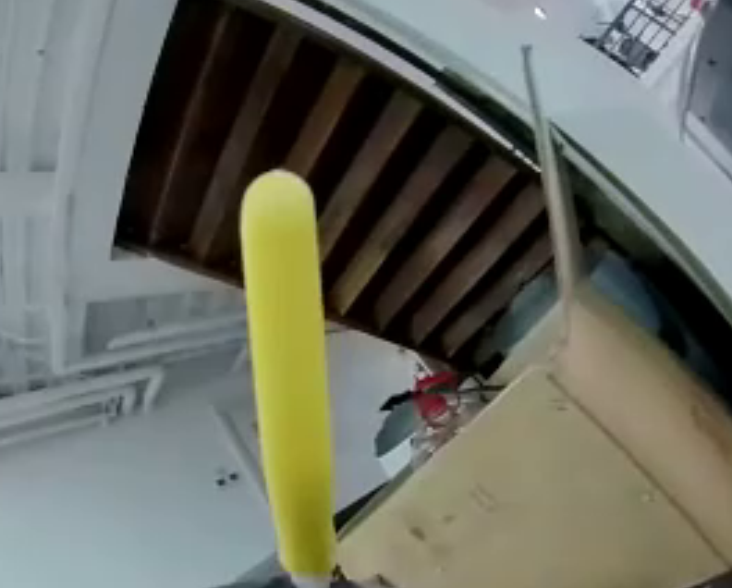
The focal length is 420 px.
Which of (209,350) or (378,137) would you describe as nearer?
(378,137)

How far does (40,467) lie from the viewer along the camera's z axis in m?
1.92

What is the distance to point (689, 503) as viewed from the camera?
1.006ft

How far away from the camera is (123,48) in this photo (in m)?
1.18

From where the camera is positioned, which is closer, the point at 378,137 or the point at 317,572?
the point at 317,572

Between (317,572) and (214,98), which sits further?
(214,98)

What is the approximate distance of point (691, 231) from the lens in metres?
0.47

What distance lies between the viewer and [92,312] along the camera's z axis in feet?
6.59

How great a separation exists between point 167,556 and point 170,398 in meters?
1.17

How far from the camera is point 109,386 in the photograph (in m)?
2.19

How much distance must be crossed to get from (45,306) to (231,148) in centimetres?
127.1

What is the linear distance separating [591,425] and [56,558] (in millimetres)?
2618

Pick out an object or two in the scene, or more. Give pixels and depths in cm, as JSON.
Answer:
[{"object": "brush", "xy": [286, 378], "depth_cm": 7.9}]

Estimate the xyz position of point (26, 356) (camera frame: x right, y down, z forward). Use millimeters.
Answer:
(-1984, 292, 1969)

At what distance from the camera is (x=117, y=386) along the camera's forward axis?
2258 millimetres

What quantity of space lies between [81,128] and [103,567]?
2214 mm

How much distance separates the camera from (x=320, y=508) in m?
0.09

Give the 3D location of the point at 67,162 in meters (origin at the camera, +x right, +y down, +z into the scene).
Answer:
(-1.060, -0.525, 1.306)
